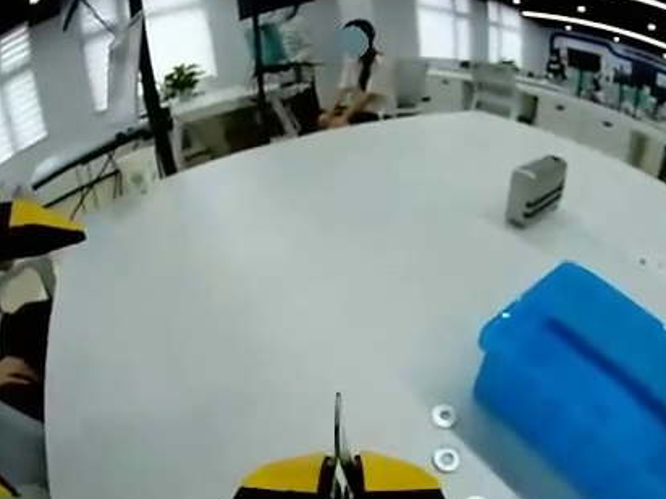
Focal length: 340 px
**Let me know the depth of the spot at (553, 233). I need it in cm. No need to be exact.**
Roughly 34 centimetres.

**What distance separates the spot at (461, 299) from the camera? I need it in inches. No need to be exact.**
It's roughly 10 inches from the lens.

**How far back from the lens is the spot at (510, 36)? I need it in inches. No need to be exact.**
Depth: 194 inches.

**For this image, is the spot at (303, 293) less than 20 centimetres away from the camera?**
nope

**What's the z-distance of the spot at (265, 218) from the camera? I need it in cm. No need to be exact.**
It's about 40 centimetres away.

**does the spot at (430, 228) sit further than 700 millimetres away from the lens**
nope

